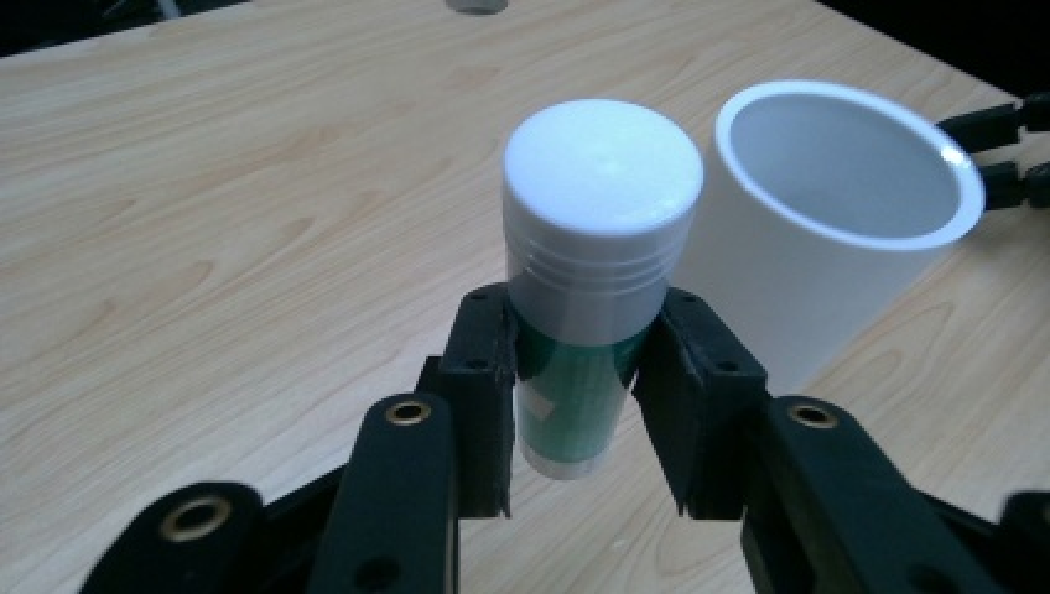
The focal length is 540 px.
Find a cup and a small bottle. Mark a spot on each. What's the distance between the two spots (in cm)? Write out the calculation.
Cup: pixel (843, 196), depth ≈ 21.5 cm
Small bottle: pixel (603, 167), depth ≈ 7.0 cm
Offset across the image ≈ 12.1 cm
Depth offset = 21.5 - 7.0 = 14.5 cm
Total distance = √(offset across the image² + depth offset²) = √(12.1² + 14.5²) = 18.9 cm
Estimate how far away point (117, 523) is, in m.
0.185
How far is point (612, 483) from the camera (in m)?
0.202
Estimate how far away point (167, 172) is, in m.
0.287
